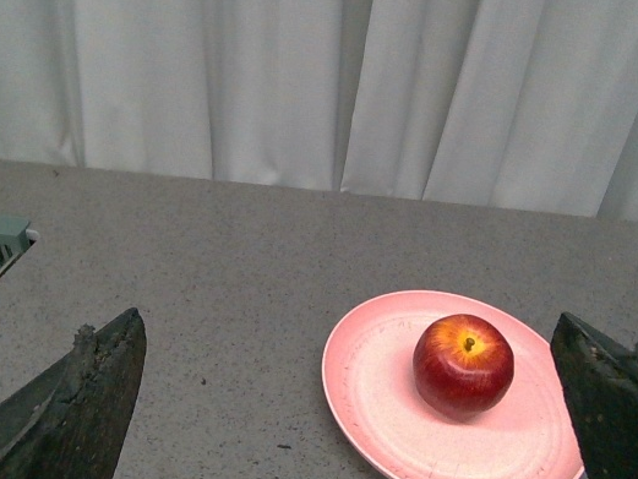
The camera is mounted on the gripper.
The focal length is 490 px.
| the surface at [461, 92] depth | 65.1 cm |
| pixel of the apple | [462, 363] |
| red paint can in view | NO |
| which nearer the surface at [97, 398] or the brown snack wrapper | not in view |
